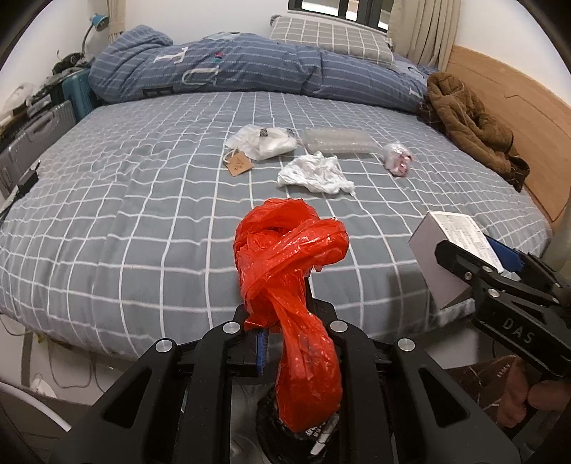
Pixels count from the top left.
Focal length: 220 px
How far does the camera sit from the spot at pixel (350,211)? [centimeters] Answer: About 27.2 cm from the camera.
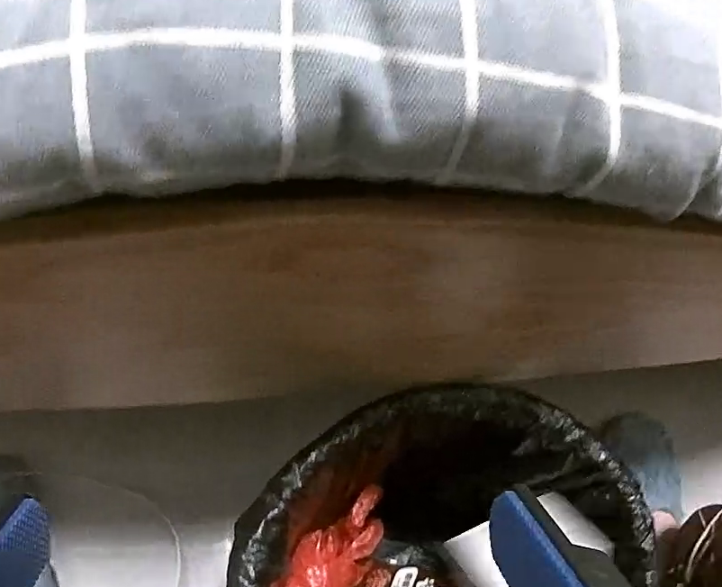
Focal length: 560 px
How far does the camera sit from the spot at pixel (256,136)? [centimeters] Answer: About 12.9 cm from the camera.
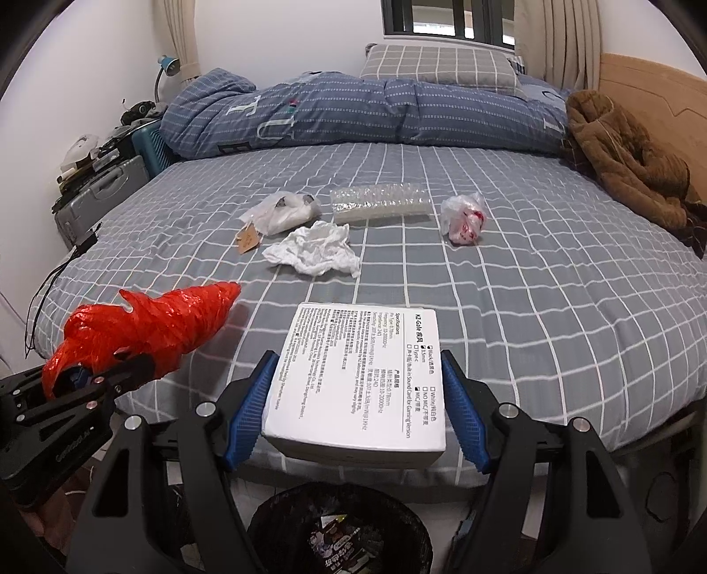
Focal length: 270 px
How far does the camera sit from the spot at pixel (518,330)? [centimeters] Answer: About 22.8 cm from the camera.
